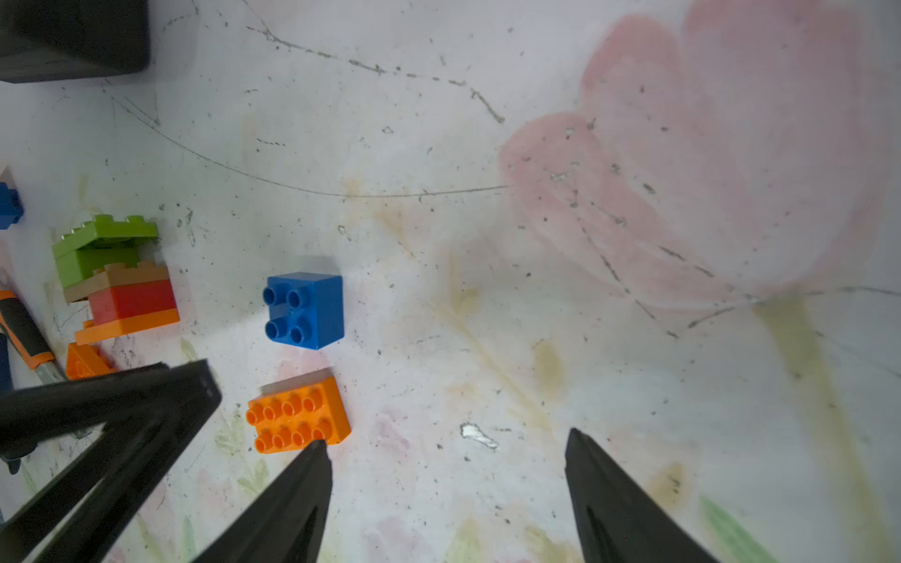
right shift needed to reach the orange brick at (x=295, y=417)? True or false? False.
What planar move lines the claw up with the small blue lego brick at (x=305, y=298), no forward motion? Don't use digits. Left seven centimetres / up one centimetre.
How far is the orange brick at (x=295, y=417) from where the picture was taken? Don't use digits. Eighteen centimetres.
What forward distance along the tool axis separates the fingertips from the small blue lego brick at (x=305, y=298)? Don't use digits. Seven centimetres.
